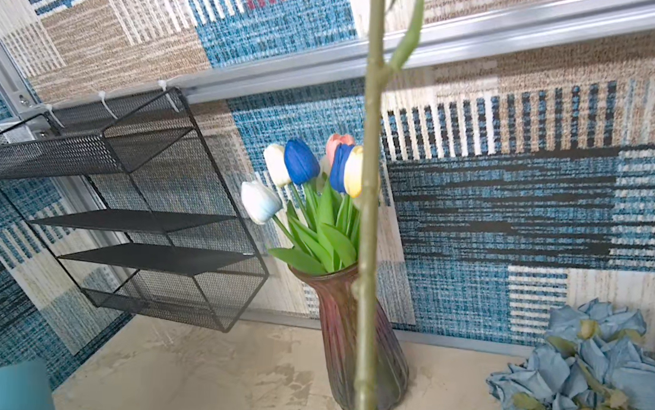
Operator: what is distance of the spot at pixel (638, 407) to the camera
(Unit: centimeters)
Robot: about 30.0 cm
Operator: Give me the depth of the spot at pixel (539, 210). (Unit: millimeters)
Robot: about 449 mm
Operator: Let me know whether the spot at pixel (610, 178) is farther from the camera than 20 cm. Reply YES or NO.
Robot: YES
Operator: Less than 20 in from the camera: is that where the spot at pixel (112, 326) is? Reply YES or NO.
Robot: NO
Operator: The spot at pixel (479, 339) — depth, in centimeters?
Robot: about 56.3 cm
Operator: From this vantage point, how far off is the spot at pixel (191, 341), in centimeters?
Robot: about 73.1 cm
